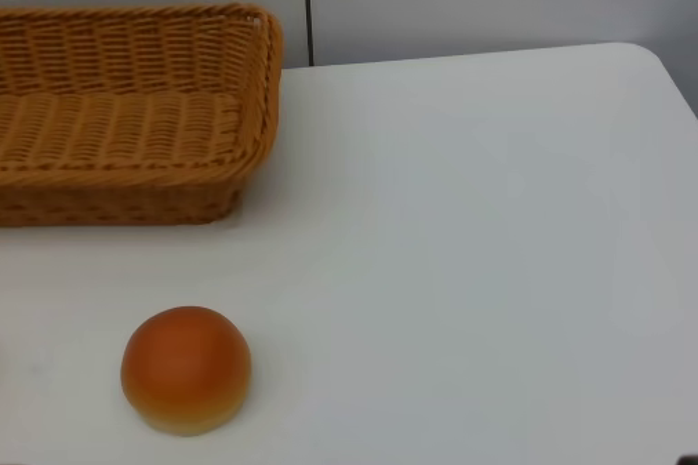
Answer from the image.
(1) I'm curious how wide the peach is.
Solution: 6.4 cm.
